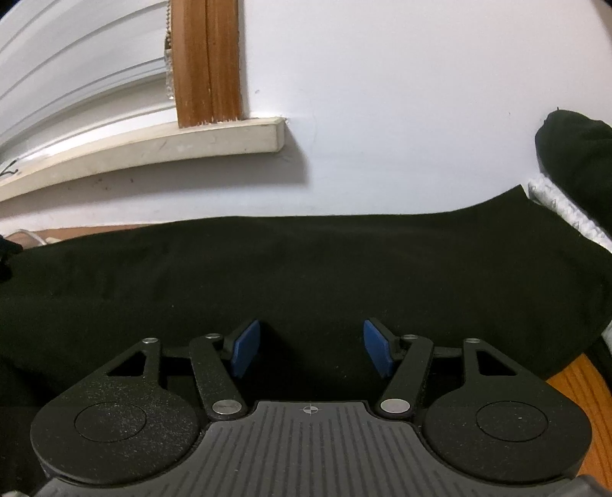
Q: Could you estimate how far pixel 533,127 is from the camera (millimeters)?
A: Approximately 209 mm.
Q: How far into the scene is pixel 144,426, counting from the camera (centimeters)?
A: Depth: 4.7 cm.
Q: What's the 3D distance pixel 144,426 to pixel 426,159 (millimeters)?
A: Just about 280 mm.
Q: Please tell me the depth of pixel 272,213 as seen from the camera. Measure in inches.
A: 11.0 in or so.
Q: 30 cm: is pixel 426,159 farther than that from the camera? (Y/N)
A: N
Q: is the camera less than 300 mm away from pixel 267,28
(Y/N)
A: Y
